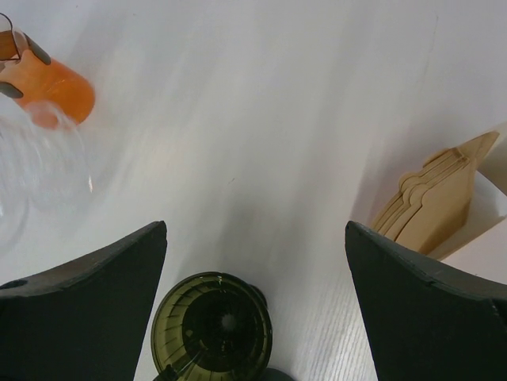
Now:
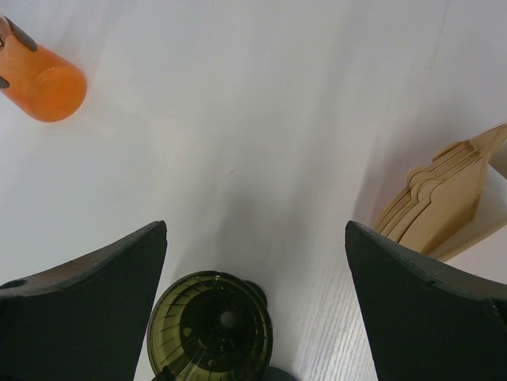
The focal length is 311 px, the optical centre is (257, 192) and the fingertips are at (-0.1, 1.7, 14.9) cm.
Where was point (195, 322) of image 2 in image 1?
[197, 323]
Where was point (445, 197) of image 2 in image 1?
[435, 201]
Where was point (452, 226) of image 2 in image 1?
[445, 230]
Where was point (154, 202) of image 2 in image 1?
[157, 208]
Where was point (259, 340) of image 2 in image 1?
[259, 339]
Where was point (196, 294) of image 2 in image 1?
[199, 295]
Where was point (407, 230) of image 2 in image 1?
[400, 233]
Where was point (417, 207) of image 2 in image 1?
[409, 211]
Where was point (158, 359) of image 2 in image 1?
[161, 358]
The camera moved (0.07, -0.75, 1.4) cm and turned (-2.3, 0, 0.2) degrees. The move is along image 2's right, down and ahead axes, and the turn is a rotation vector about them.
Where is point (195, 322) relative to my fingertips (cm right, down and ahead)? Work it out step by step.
Match in image 1: (197, 323)
Lens distortion: small
Corrected for the turn = (197, 323) rotated by (2.3, 0, -0.2) degrees = (198, 309)
Disparity in y = 309 - 322 = -13 px
Pixels from centre = 309 - 192 = 117 px
Depth = (focal length · move down - pixels from centre · move ahead) / disparity = (311 · (-0.75) - 117 · 1.4) / (-13) = (-233.25 - 163.8) / (-13) = -397.05 / (-13) = 30.5 cm
Right of the camera ≈ -6.1 cm
Down from the camera ≈ 12.9 cm
From the fingertips = (right, down, depth) - fingertips = (-6.1, 12.9, 30.5) - (-0.1, 1.7, 14.9) = (-6.0, 11.2, 15.6) cm
Between the fingers? no
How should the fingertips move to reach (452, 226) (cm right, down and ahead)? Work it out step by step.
Match in image 1: (445, 230)
Lens distortion: small
Corrected for the turn = (445, 230) rotated by (2.3, 0, -0.2) degrees = (444, 217)
Disparity in y = 217 - 226 = -9 px, too small to triangulate
Estimated depth ≈ 29.6 cm
Right of the camera ≈ 18.9 cm
Down from the camera ≈ 3.3 cm
From the fingertips = (right, down, depth) - fingertips = (18.9, 3.3, 29.6) - (-0.1, 1.7, 14.9) = (19.0, 1.6, 14.7) cm
Between the fingers? no
